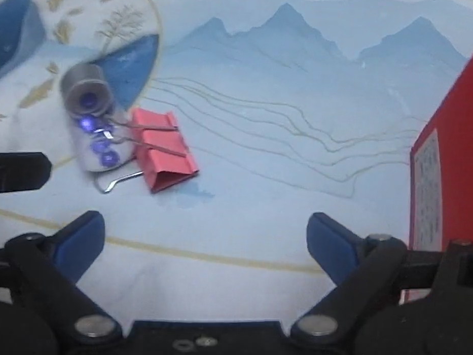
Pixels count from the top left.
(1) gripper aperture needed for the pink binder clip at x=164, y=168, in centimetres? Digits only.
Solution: 3.4
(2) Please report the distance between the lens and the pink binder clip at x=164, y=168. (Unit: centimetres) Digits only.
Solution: 22.6
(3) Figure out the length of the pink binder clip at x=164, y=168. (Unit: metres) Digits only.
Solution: 0.054
